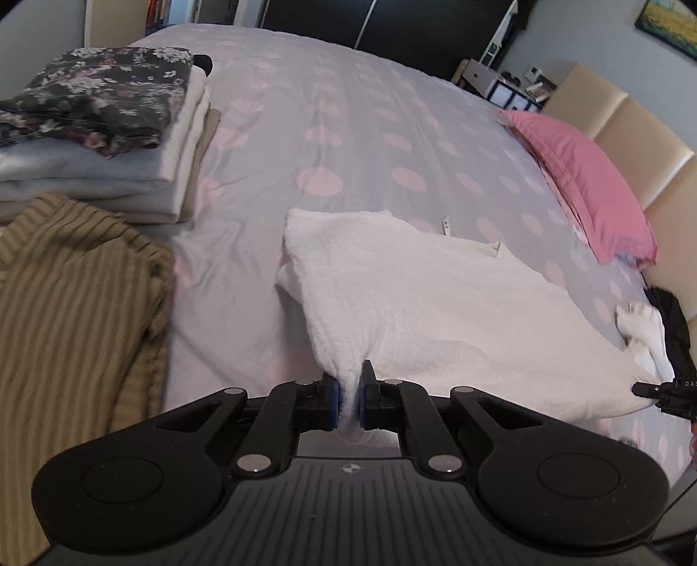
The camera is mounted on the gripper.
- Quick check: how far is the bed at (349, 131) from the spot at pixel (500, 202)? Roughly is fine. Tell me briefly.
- Around 369 millimetres.
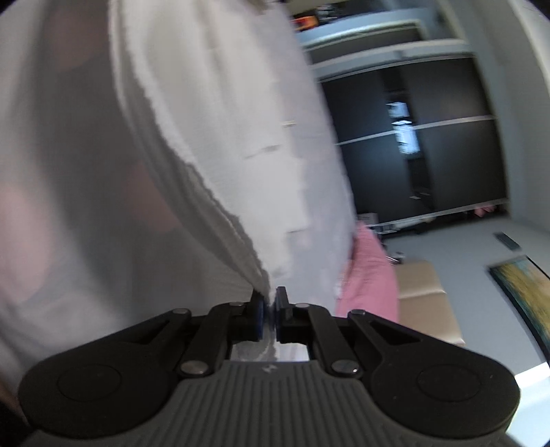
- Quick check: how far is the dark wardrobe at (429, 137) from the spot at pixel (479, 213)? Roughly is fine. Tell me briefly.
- Around 1027 millimetres.
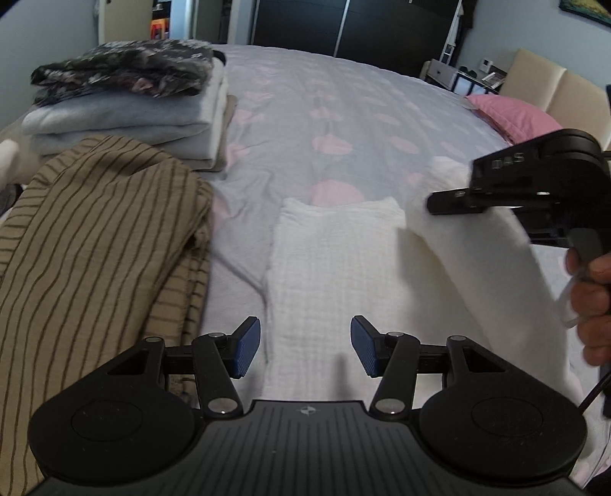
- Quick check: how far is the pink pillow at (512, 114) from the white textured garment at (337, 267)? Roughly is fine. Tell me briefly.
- Around 1211 millimetres.
